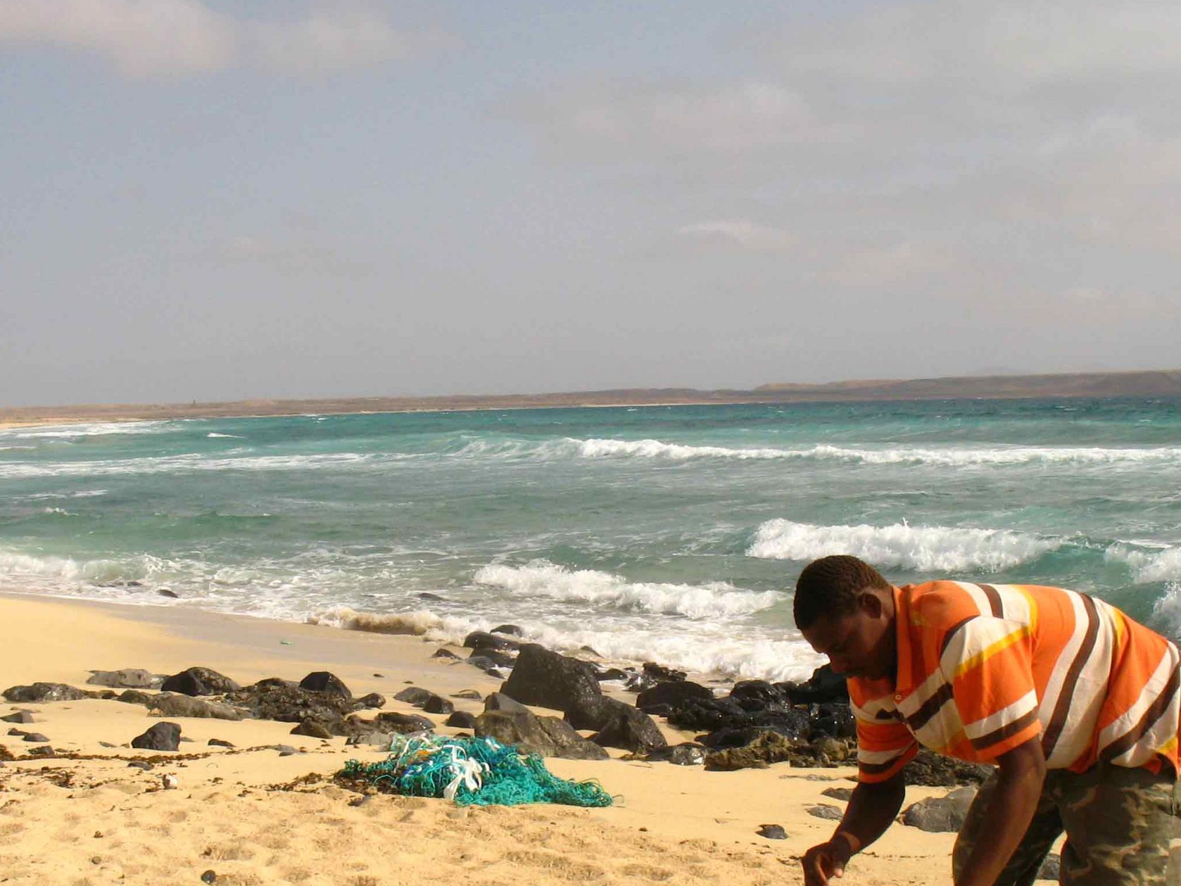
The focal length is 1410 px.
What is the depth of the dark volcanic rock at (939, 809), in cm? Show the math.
Opposite edges: (901, 820), (976, 794)
Physical size: about 37.8 cm
Apparent size = sqrt((976 - 901)^2 + (820 - 794)^2) = 79 px
Depth = focal length * physical size / apparent size = 1410 * 37.8 / 79 = 674.7 cm
